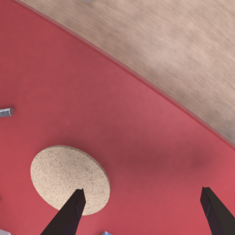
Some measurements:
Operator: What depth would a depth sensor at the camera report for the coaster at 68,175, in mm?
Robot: 185mm
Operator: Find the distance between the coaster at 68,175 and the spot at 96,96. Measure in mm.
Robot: 84mm
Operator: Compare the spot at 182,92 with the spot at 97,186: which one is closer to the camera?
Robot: the spot at 97,186
